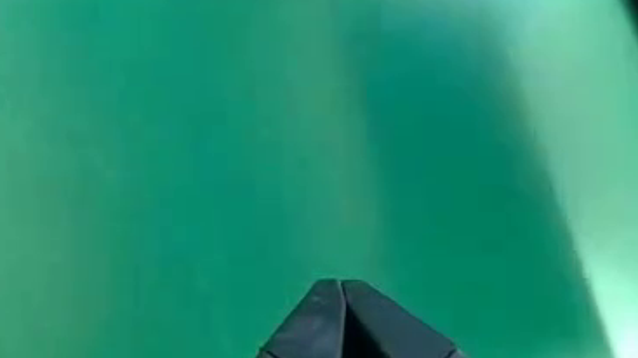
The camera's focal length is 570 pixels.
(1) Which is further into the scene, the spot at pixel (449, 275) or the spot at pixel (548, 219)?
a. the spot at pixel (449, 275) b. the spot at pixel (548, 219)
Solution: b.
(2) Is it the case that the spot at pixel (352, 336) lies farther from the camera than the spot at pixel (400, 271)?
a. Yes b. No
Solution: b.
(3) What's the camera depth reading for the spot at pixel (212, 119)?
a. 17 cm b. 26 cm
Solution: b.
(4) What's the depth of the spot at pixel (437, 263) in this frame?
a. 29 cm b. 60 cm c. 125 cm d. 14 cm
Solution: a.
